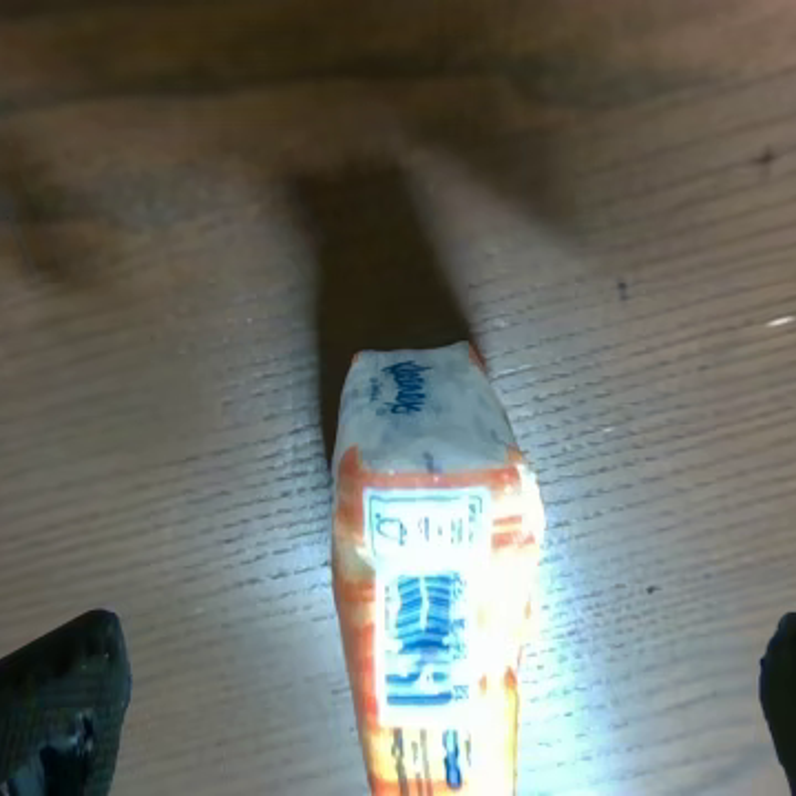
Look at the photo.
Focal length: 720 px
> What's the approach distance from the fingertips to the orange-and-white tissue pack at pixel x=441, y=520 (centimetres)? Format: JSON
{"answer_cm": 1.4}
